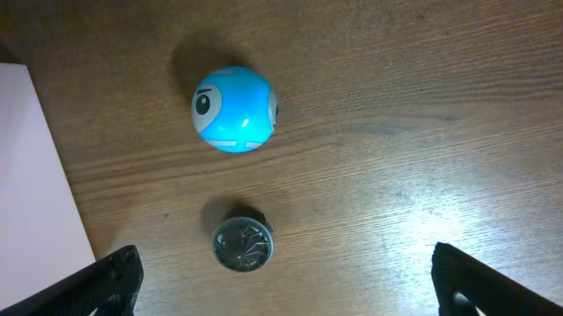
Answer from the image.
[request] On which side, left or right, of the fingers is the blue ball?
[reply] left
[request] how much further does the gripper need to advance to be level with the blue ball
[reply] 10.4 cm
